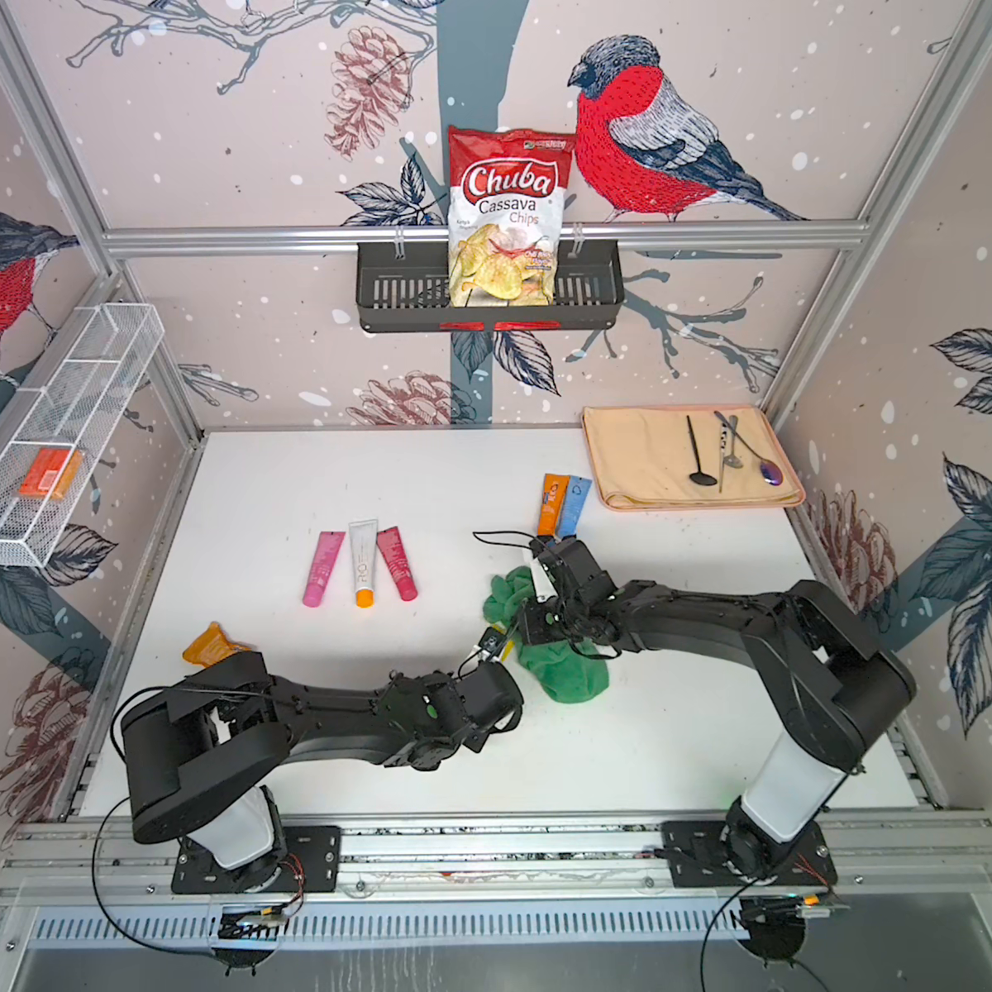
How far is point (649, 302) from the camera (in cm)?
109.4
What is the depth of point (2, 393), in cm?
76.9
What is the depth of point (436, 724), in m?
0.629
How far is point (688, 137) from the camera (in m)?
0.874
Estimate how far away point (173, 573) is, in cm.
103.3
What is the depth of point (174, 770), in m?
0.439
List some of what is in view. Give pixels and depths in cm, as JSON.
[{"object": "red pink toothpaste tube", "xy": [389, 540], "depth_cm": 105.1}, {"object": "magenta toothpaste tube", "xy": [331, 542], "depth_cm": 105.5}, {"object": "white toothpaste tube", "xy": [363, 533], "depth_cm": 105.7}, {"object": "orange packet in shelf", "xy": [50, 474], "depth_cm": 72.2}, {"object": "beige folded cloth", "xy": [641, 456], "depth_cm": 118.3}, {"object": "Chuba cassava chips bag", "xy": [507, 188], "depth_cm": 86.2}]
